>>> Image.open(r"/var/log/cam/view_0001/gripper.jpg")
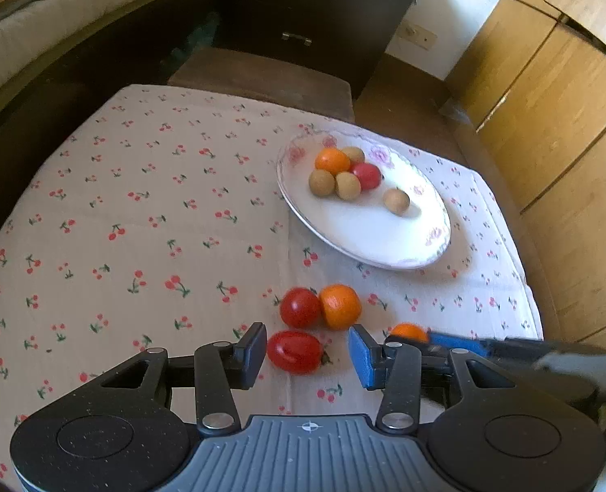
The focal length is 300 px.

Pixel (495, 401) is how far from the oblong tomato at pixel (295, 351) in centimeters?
The distance from the oblong tomato at pixel (295, 351) to pixel (495, 401) is 13.6 centimeters.

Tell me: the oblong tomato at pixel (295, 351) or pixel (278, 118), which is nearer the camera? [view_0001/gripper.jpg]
Of the two, the oblong tomato at pixel (295, 351) and pixel (278, 118), the one nearest the camera is the oblong tomato at pixel (295, 351).

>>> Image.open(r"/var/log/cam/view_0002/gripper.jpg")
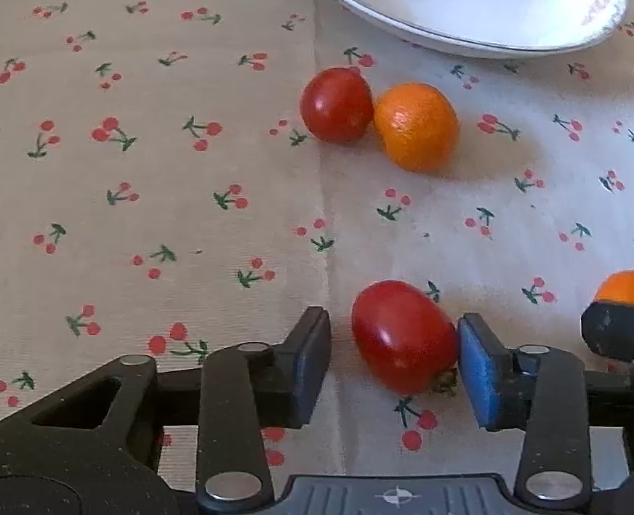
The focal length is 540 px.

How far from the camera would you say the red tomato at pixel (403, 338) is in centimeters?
The red tomato at pixel (403, 338) has a depth from the camera of 14.6 centimeters.

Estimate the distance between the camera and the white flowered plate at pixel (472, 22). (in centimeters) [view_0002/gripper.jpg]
Relative to the camera, the white flowered plate at pixel (472, 22) sits at a depth of 24.1 centimeters.

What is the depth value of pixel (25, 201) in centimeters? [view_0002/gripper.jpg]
Seen from the camera, pixel (25, 201) lies at a depth of 18.4 centimeters.

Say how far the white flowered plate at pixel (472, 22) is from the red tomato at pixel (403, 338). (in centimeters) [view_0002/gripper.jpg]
distance from the white flowered plate at pixel (472, 22) to the red tomato at pixel (403, 338) is roughly 17.4 centimeters

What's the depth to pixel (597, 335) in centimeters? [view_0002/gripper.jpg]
The distance between the lens and pixel (597, 335) is 16.1 centimeters.

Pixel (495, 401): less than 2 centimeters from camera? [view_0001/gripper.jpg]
no

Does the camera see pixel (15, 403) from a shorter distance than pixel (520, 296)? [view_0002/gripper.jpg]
yes

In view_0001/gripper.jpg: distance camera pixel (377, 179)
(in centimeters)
The distance between the lens and pixel (377, 179) is 30.3 centimeters.

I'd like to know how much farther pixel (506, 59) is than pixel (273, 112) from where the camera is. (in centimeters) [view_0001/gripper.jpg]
The depth of pixel (506, 59) minus the depth of pixel (273, 112) comes out to 42.5 centimeters.

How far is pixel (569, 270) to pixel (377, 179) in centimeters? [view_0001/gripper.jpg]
The direct distance between pixel (569, 270) and pixel (377, 179) works out to 64.7 centimeters.

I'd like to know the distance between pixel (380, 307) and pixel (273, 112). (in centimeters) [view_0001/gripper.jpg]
A string stretched from pixel (380, 307) to pixel (273, 112) would measure 27.6 centimeters.

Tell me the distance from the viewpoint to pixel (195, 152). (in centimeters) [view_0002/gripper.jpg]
From the look of it, pixel (195, 152) is 20.1 centimeters from the camera.

